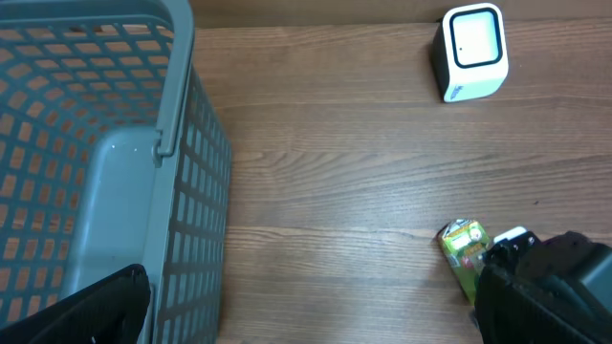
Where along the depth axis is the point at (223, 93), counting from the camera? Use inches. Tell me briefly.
The depth of the point at (223, 93) is 22.1 inches.
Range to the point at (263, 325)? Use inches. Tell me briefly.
The camera sees the point at (263, 325) at a depth of 17.6 inches.
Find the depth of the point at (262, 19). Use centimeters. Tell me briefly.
The estimated depth of the point at (262, 19) from the camera is 58.3 centimeters.
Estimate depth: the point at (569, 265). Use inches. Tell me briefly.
The depth of the point at (569, 265) is 9.0 inches.
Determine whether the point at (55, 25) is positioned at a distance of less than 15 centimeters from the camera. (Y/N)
N
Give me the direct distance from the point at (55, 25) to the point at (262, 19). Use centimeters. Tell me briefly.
Between the point at (55, 25) and the point at (262, 19), the distance is 35.5 centimeters.
